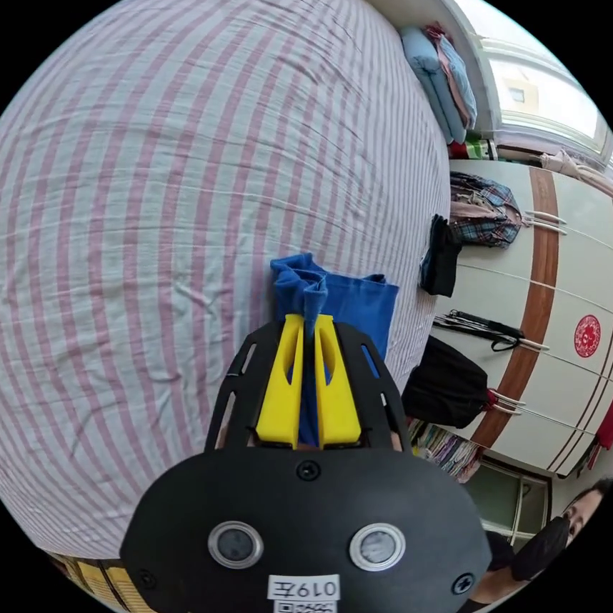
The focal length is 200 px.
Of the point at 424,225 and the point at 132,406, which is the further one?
the point at 424,225

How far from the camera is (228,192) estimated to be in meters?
0.206

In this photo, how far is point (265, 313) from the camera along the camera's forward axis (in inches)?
11.04

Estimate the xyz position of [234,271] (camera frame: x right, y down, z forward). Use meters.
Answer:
(-0.089, -0.045, 0.239)

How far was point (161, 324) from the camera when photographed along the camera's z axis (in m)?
0.194

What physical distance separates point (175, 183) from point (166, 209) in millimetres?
30

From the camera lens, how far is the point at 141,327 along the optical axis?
17.7 cm

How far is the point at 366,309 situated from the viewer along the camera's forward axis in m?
0.456

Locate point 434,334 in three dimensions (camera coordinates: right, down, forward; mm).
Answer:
(1180, 249, 1636)

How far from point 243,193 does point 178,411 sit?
11.86 inches

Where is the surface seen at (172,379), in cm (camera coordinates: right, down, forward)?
(-17.1, 9.1, 21.2)

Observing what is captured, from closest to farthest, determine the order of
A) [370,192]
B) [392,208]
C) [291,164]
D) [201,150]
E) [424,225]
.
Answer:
[201,150]
[291,164]
[370,192]
[392,208]
[424,225]

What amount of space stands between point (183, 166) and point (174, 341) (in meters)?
0.201

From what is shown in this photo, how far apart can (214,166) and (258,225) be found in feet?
0.305

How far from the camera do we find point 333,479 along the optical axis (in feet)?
0.139

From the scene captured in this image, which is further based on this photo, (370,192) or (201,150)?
(370,192)

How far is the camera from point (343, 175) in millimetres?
313

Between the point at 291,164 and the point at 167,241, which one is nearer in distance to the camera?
the point at 167,241

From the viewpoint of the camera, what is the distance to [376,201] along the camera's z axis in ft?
1.322

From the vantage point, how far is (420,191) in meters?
0.586

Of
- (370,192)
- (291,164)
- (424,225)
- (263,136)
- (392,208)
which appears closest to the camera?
(263,136)

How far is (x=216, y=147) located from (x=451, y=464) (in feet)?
9.539

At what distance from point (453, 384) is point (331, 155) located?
187.6 centimetres
